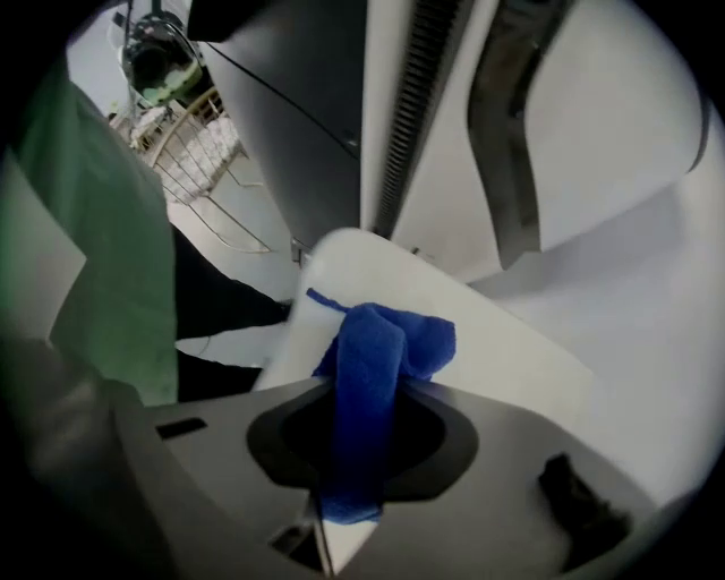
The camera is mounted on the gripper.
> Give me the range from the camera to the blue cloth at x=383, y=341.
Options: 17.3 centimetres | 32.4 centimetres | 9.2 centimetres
9.2 centimetres
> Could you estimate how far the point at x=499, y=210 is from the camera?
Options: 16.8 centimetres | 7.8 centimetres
16.8 centimetres
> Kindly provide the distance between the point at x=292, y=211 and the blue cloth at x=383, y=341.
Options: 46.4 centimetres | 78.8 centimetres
46.4 centimetres
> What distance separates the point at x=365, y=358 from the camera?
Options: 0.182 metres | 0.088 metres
0.088 metres
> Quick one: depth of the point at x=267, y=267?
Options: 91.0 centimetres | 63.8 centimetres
91.0 centimetres
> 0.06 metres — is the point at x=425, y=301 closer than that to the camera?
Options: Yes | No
No
